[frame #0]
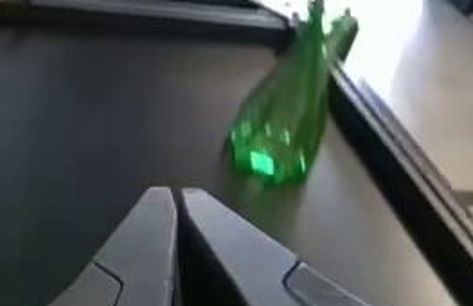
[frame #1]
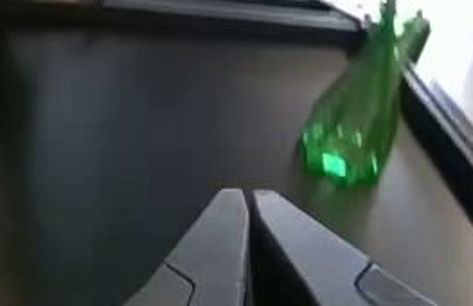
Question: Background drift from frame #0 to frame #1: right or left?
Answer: Right.

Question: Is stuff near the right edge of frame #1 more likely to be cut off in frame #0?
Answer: No.

